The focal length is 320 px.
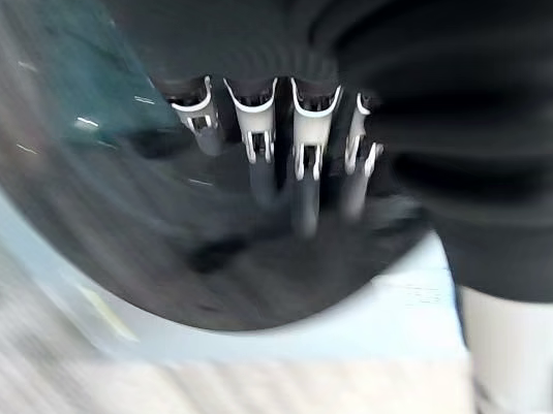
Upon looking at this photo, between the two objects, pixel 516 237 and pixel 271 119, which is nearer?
pixel 516 237

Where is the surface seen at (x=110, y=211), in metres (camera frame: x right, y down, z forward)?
(-0.126, 0.003, 0.254)

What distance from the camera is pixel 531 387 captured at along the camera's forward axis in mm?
83

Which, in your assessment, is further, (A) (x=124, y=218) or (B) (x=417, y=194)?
(A) (x=124, y=218)

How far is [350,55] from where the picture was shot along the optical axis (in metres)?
0.07

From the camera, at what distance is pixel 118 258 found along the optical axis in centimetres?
27.1

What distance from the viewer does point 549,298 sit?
0.225 ft

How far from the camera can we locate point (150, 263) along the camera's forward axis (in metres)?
0.26

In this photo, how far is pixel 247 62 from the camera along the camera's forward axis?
82mm

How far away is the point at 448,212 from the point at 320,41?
0.04 meters

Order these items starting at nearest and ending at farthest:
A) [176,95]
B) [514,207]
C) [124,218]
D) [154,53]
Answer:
[514,207] → [154,53] → [176,95] → [124,218]

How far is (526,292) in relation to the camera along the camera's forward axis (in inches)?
2.79

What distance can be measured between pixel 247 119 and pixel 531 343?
12.3 centimetres

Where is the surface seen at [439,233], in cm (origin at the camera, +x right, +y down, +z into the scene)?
(3.9, 0.6, 7.5)

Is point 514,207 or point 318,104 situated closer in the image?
point 514,207

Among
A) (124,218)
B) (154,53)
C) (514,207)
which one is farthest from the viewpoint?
(124,218)

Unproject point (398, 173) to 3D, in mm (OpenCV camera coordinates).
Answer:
(29, -8, 74)

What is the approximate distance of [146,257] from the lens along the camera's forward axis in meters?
0.26

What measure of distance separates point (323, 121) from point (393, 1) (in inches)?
3.24

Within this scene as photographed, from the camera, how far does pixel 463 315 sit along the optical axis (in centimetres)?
9.0

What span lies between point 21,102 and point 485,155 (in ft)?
0.98

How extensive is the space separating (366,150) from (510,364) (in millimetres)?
92
